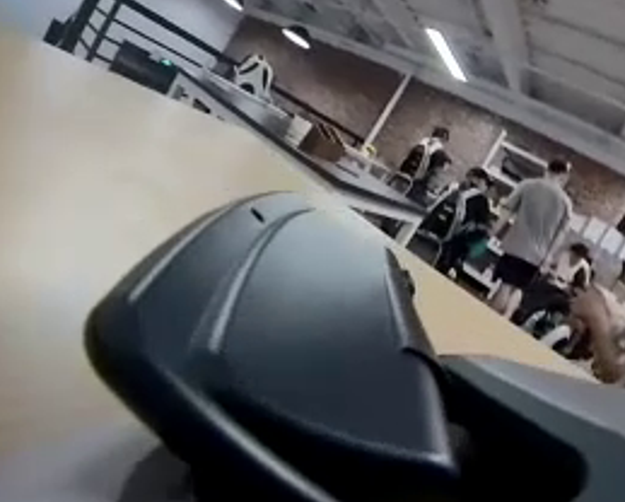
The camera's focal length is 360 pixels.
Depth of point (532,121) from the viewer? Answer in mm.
3744 millimeters.
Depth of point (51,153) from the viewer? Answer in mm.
240 millimeters.
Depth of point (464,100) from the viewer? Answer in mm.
4067 millimeters.
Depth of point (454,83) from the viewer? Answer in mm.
4071 millimeters.
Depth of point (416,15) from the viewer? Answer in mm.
3996 millimeters.
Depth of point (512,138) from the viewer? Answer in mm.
3879 millimeters.
